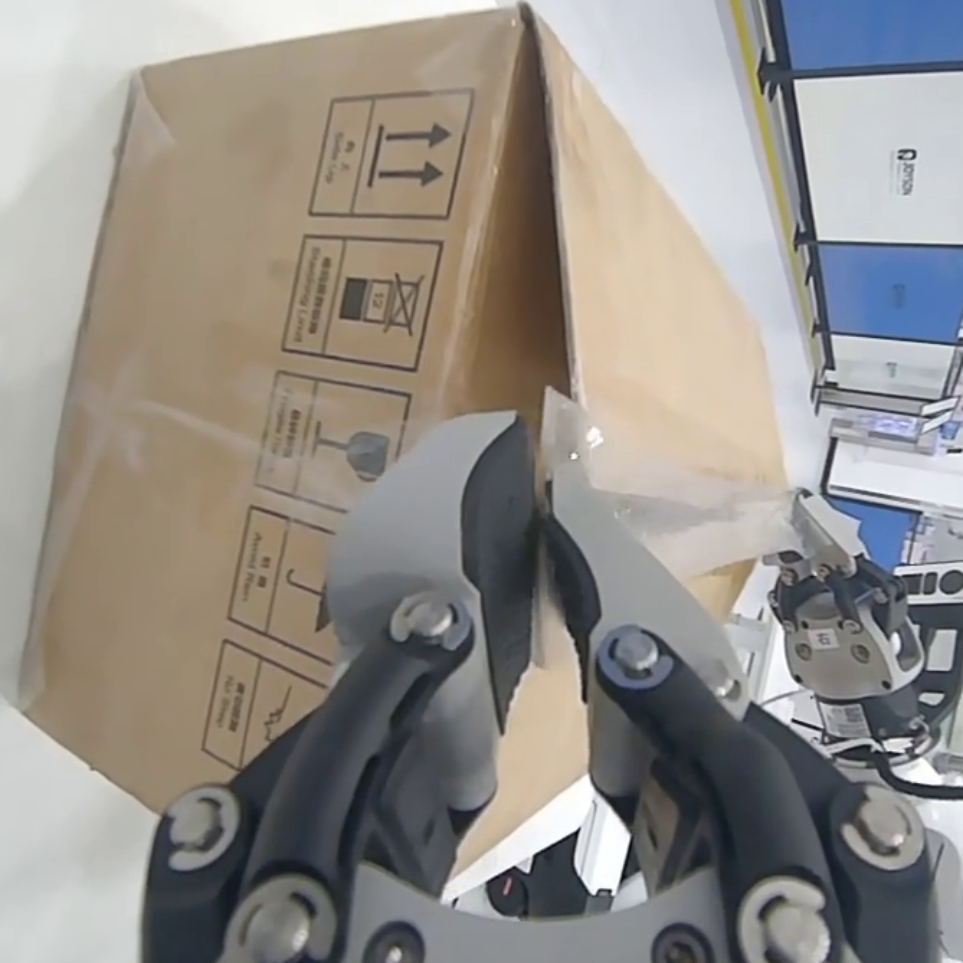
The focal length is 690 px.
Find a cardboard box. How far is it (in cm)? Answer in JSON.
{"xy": [353, 242], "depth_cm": 18.2}
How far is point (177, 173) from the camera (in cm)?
21.9
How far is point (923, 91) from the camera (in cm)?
279.1
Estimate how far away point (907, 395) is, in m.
5.707
